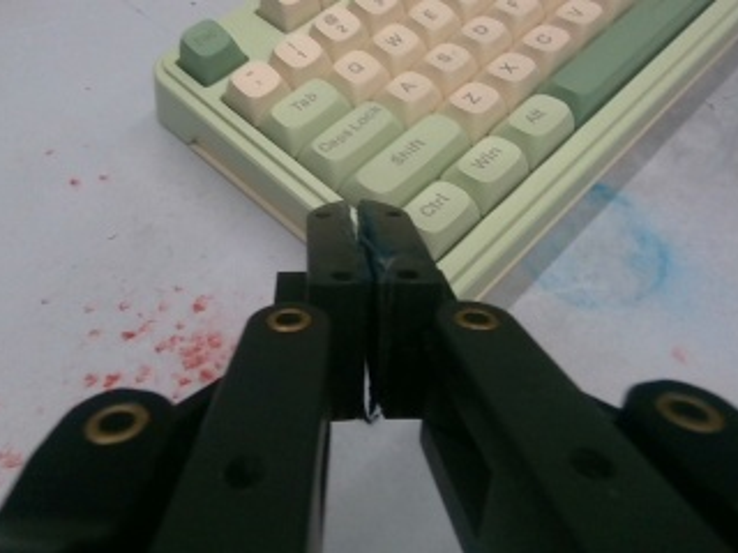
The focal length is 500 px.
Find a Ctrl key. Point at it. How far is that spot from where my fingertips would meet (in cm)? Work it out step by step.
Where the fingertips would meet: pixel (350, 255), depth ≈ 10.8 cm
Ctrl key: pixel (441, 210), depth ≈ 13.8 cm
Forward = object depth - fingertip depth = 13.8 - 10.8 = 3.0 cm
Right of the fingertips ≈ 2.7 cm
Down from the fingertips ≈ -1.4 cm
Total distance = sqrt(forward^2 + right^2 + down^2) = sqrt(3.0^2 + 2.7^2 + (-1.4)^2) = 4.3 cm
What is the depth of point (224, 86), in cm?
17.5
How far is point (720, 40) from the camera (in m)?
0.18
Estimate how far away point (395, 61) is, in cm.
17.0
